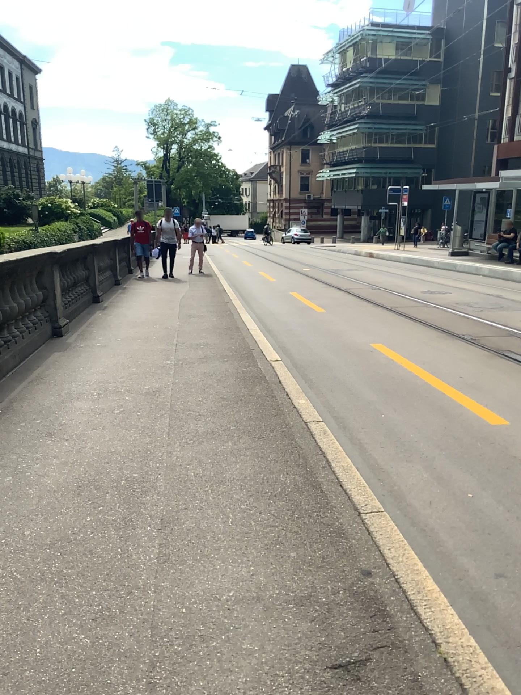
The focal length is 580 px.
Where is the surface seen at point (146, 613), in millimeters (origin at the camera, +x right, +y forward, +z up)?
(-423, 2154, -1025)

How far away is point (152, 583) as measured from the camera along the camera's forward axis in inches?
91.9

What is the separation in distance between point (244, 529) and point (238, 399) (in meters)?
2.11

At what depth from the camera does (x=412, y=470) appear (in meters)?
3.72

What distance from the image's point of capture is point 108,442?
3.84 meters

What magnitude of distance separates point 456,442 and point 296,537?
1993mm

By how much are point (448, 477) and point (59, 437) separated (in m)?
2.58

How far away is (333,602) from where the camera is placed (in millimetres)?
2232

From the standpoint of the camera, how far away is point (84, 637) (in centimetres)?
202

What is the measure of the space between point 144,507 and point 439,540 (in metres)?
1.50

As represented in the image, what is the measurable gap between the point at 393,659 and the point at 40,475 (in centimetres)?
222

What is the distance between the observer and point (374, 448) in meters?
4.08

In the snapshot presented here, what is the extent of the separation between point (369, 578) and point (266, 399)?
256 cm

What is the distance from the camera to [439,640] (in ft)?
6.70

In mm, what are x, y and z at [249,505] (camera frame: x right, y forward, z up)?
(-51, 3012, -864)

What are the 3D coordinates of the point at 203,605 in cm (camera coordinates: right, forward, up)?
(-21, 221, -102)

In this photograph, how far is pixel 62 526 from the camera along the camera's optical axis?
9.04 feet

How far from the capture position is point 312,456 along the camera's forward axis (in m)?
3.68
